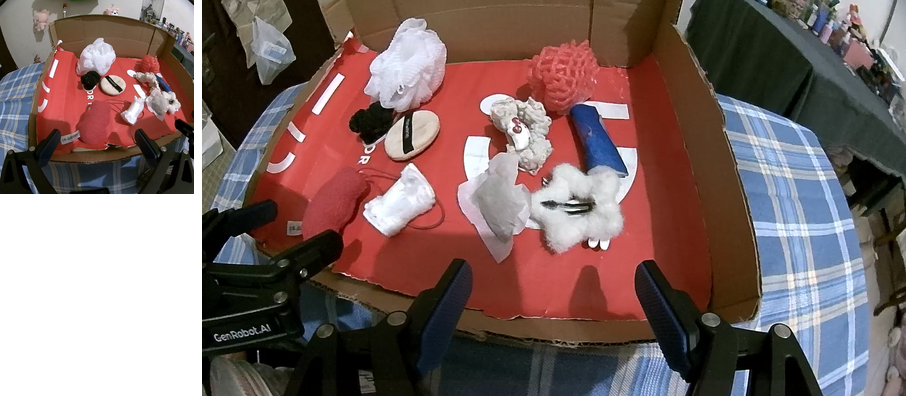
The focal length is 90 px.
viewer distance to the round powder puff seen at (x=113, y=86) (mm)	185
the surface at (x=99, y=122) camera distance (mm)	131
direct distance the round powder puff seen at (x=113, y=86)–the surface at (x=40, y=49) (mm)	1227
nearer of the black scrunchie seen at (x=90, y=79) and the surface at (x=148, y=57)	black scrunchie seen at (x=90, y=79)
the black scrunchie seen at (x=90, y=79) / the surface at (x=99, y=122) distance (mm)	85
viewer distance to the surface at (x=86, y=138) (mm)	119
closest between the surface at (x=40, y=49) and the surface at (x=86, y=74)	surface at (x=86, y=74)
